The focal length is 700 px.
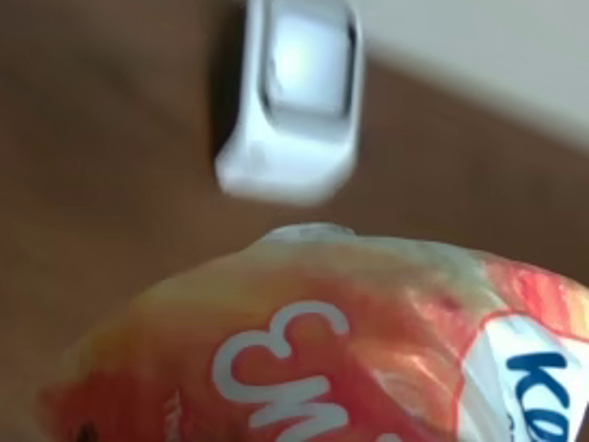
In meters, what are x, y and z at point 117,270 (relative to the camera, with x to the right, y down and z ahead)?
(-0.107, 0.031, 0.436)

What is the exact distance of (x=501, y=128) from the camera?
691 millimetres

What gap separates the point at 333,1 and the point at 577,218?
0.378 m

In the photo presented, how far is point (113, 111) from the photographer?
471 millimetres

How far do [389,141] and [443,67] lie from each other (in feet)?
0.332

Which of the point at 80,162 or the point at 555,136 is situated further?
the point at 555,136

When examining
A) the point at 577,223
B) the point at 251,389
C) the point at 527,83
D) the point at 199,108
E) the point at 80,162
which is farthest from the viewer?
the point at 577,223

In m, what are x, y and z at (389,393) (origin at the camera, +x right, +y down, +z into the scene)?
(0.010, 0.017, 0.069)

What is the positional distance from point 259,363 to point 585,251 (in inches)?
27.50

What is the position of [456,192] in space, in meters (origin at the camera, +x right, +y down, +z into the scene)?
(0.146, -0.025, 0.625)

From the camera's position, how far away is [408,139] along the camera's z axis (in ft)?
2.013

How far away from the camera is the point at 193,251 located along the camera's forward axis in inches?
18.41

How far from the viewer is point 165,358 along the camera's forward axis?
75 mm

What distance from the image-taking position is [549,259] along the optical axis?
666 mm

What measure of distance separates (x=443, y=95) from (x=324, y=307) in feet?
1.998

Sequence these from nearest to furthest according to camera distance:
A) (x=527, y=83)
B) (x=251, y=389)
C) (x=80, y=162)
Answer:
1. (x=251, y=389)
2. (x=80, y=162)
3. (x=527, y=83)

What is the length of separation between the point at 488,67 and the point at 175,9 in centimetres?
28.8

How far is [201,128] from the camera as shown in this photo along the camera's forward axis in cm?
50.4

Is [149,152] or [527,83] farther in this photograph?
[527,83]

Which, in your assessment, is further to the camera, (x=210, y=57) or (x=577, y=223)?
(x=577, y=223)

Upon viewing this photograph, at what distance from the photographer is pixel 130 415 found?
0.074m

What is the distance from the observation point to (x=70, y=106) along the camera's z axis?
457 mm
